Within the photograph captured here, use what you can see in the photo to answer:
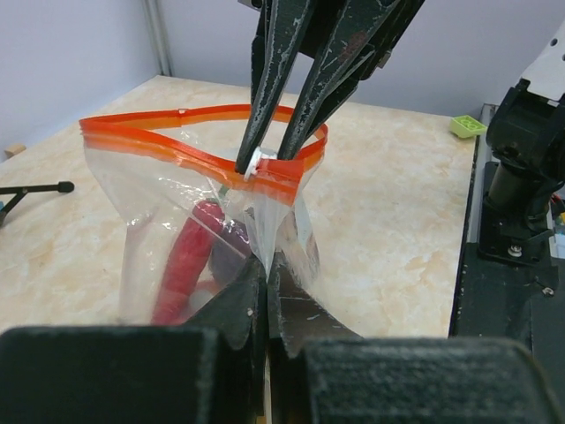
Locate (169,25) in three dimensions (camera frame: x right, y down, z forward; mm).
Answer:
(-267, -438, 879)

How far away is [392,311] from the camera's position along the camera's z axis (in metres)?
0.381

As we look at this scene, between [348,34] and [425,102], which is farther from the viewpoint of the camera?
[425,102]

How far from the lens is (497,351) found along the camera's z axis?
0.033 metres

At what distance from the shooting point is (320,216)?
493 mm

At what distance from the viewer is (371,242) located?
0.455 m

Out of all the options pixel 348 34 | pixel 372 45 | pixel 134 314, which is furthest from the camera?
pixel 134 314

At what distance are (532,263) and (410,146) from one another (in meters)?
0.270

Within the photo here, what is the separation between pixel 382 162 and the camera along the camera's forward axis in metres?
0.587

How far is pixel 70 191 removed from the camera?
544 millimetres

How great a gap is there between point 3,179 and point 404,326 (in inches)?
24.20

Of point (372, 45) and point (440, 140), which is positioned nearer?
point (372, 45)

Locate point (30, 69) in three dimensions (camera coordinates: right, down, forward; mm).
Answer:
(-450, -254, 653)

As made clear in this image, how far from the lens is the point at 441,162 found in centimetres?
58.3

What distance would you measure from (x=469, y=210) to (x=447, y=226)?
0.049 metres

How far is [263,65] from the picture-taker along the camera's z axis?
158mm

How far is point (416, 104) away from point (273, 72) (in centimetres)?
70.0

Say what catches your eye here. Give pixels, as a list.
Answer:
- zip-top bag (151,195)
- red chili (186,256)
- zipper (151,132)
